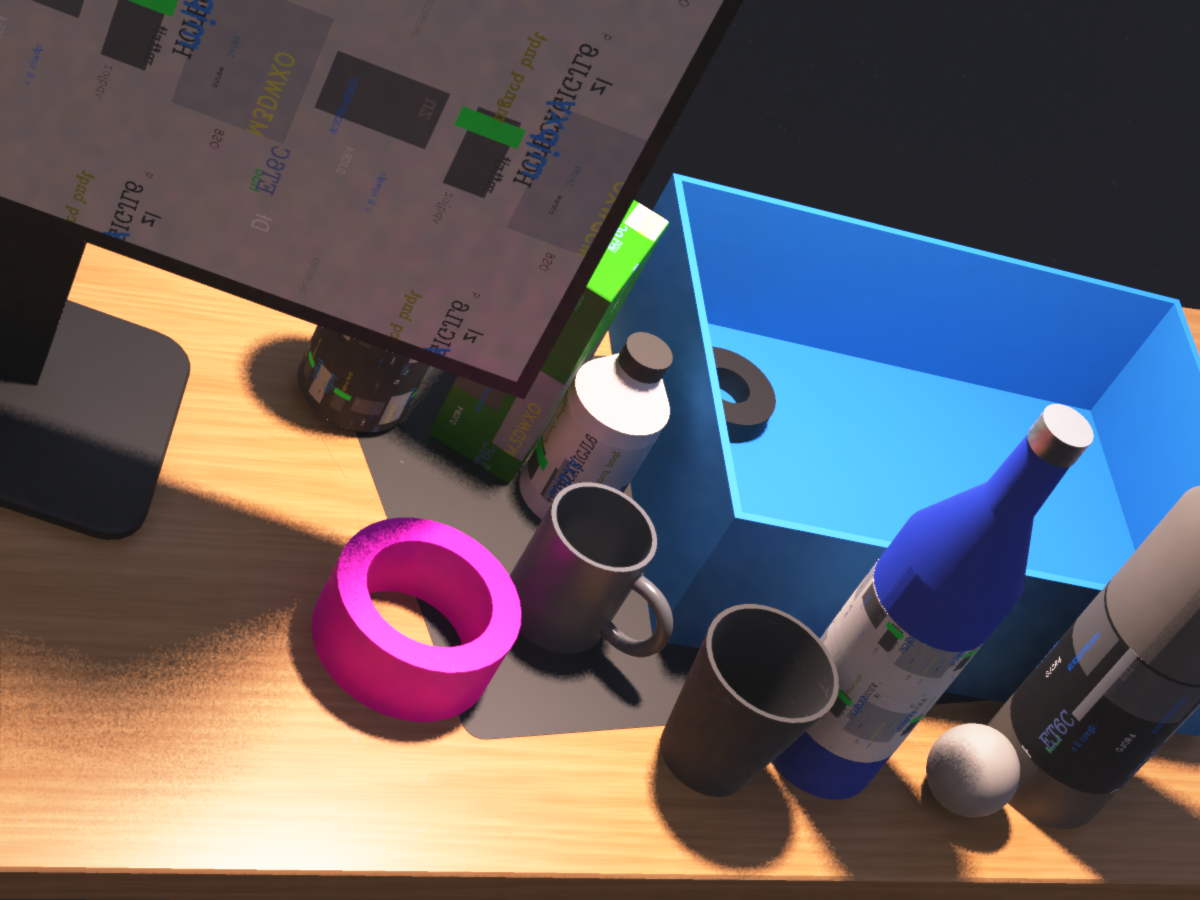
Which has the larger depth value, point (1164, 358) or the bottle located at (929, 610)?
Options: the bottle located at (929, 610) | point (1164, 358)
point (1164, 358)
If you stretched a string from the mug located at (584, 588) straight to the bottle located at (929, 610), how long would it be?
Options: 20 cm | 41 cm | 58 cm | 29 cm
20 cm
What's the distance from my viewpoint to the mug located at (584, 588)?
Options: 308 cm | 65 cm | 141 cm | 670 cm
141 cm
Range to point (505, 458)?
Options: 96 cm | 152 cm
152 cm
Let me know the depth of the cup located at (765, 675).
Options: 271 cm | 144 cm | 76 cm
144 cm
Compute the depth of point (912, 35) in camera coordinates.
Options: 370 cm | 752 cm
370 cm
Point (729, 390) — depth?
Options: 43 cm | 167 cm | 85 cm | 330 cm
167 cm
